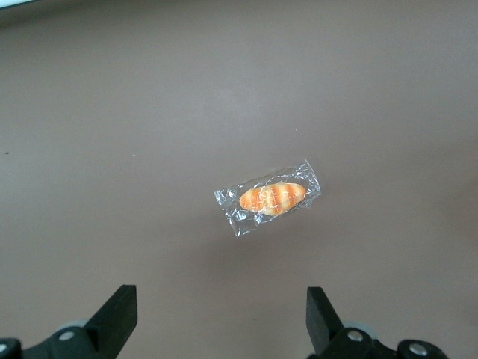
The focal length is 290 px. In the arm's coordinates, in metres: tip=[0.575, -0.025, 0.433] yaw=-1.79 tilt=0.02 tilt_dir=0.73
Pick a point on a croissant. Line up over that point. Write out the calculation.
Croissant: at (272, 200)
Going straight down, the gripper lands at: (236, 175)
Error right in the picture: about 0.071 m
Error up in the picture: about -0.045 m
Picture right, in the arm's axes = (cos(yaw), sin(yaw)) = (cos(-1.79), sin(-1.79)) = (-0.217, -0.976)
Picture up, in the arm's axes = (-sin(yaw), cos(yaw)) = (0.976, -0.217)
Move = error right * picture right + error up * picture up = 0.071 * (-0.217, -0.976) + (-0.045) * (0.976, -0.217) = (-0.059, -0.060) m
Goal = tip + move = (0.575, -0.025) + (-0.059, -0.060) = (0.516, -0.085) m
Distance to move = sqrt((-0.059)^2 + (-0.060)^2) = 0.084 m
Lined up before moving (within 0.02 m)? 0.084 >= 0.02, so no
